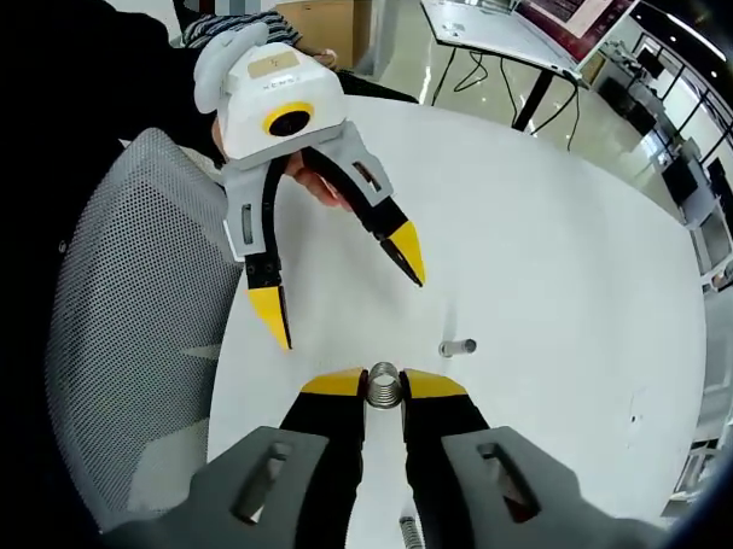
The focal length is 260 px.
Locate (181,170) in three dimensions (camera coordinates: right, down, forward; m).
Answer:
(-0.179, -0.099, 0.185)

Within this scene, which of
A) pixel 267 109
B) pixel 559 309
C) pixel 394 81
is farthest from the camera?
pixel 394 81

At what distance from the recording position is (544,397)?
0.215m

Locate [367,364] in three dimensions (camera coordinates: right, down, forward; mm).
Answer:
(1, 85, 229)

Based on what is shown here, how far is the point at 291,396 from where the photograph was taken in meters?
0.214

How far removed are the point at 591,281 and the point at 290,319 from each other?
1.339 feet

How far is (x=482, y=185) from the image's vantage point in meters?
0.315

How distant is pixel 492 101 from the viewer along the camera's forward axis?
1.409 meters

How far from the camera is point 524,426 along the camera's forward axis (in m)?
0.203

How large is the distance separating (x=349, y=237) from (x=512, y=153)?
309 millimetres

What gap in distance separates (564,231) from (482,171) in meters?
0.155

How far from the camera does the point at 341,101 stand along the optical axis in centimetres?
11.5

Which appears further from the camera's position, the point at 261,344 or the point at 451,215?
the point at 451,215

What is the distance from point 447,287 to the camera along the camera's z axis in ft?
0.856

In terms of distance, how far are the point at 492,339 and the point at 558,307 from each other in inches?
4.53

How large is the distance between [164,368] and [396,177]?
355mm

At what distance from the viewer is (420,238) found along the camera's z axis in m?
0.281

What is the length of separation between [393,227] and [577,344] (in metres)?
0.290

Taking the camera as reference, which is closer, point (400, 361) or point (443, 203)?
point (400, 361)

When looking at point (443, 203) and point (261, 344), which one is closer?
point (261, 344)

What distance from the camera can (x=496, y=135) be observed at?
35.2 cm

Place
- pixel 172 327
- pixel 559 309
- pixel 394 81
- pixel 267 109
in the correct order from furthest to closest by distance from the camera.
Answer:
pixel 394 81 > pixel 559 309 > pixel 172 327 > pixel 267 109

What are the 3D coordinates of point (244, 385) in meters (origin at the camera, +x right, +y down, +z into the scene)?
(-0.120, 0.109, 0.214)
